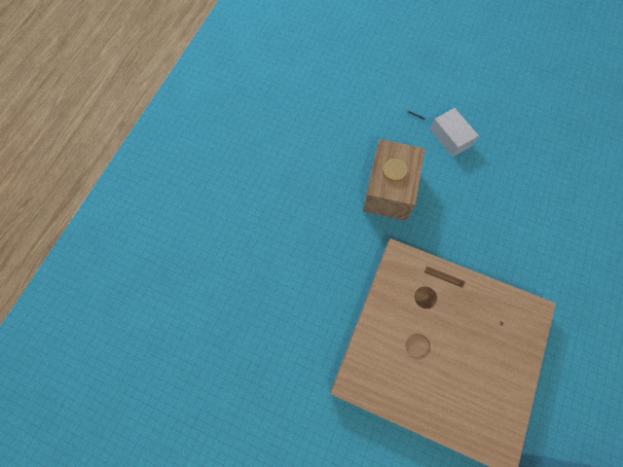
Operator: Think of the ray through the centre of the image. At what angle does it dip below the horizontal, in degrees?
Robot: 71°
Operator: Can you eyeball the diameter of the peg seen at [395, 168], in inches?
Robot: 1 inch
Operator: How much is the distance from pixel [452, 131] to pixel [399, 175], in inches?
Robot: 4 inches
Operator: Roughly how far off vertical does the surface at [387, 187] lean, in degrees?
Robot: 89°
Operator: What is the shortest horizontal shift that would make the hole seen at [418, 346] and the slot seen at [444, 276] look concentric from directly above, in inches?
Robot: 3 inches
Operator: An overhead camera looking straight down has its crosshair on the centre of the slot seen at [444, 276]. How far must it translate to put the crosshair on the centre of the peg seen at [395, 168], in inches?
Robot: 5 inches
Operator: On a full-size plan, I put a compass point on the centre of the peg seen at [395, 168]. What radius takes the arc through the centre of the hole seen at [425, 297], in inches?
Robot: 6 inches
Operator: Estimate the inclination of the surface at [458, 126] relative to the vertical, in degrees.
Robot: 90°
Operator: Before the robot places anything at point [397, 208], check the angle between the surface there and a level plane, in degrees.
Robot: 90°
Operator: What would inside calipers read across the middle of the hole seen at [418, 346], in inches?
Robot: 1 inch
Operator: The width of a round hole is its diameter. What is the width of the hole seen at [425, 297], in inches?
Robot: 1 inch
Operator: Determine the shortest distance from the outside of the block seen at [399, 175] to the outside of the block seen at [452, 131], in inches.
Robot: 2 inches
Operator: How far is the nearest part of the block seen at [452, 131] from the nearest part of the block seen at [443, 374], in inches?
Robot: 6 inches
